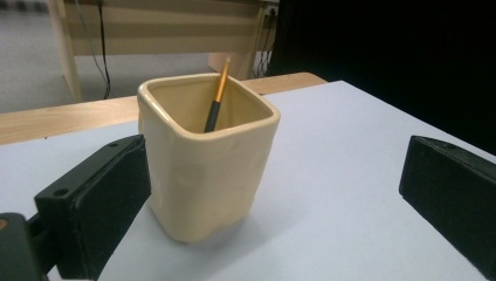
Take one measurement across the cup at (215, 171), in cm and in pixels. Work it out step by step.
Physical size ≈ 13.0 cm
Endpoints: (202, 74), (223, 227)
Size in the image = sqrt((223 - 202)^2 + (227 - 74)^2) = 154 px
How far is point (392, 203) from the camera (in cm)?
30.0
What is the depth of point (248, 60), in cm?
193.2
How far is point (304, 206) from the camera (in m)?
0.268
